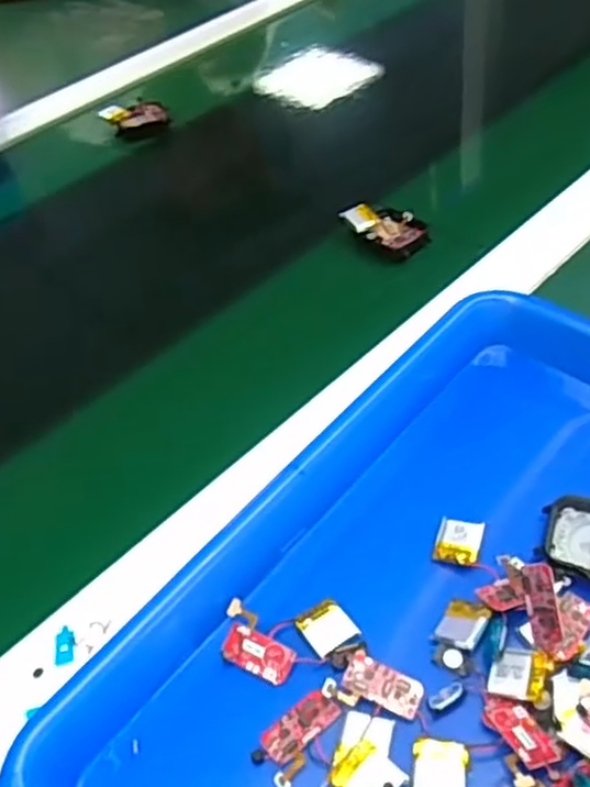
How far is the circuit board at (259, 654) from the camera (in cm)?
31.2
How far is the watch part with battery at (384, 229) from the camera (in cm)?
50.6
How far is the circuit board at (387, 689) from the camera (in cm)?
29.8
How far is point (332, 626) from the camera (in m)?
0.315
